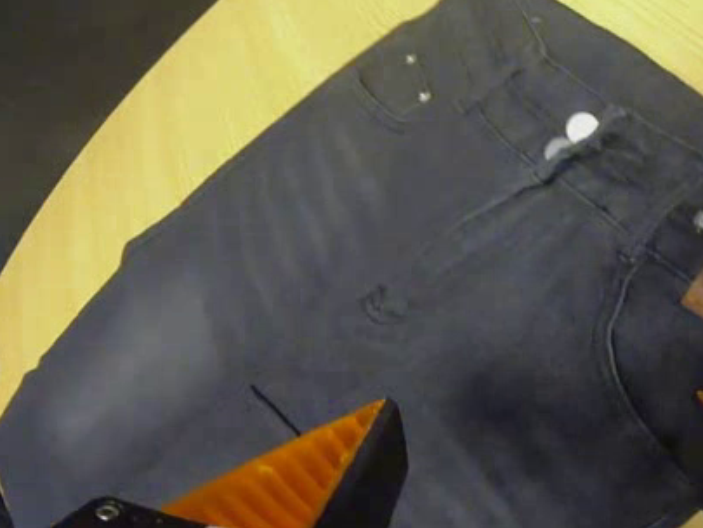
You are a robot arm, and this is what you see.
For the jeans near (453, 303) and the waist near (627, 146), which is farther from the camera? I think the jeans.
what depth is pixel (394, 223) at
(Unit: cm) It's 29.3 cm away.
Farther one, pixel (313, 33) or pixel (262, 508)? That would be pixel (313, 33).
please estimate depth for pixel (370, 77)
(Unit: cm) That's 35.1 cm.
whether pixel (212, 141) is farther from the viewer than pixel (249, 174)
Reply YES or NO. YES
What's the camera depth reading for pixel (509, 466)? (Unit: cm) Pixel (509, 466) sits about 22.0 cm away.
